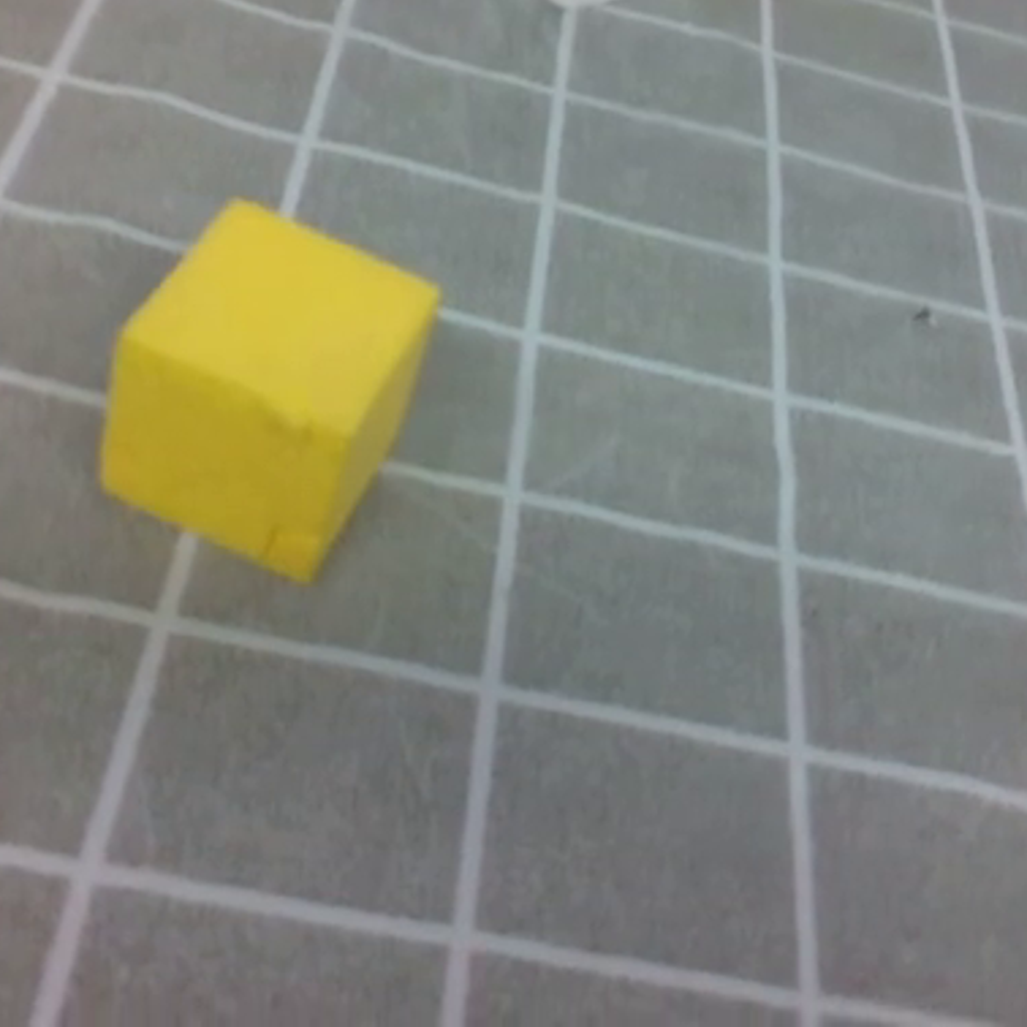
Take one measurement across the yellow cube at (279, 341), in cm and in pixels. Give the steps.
Actual size ~ 4.7 cm
Edges: (192, 530), (327, 237)
Apparent size = sqrt((327 - 192)**2 + (530 - 237)**2) = 323 px
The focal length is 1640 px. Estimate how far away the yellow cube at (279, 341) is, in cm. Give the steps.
Distance = focal length * actual size / apparent size = 1640 * 4.7 / 323 = 23.9 cm
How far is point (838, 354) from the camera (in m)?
0.31
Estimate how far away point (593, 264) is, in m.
0.31
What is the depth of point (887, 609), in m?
0.27
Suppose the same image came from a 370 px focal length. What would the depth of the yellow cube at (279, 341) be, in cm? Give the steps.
Distance = focal length * actual size / apparent size = 370 * 4.7 / 323 = 5.4 cm
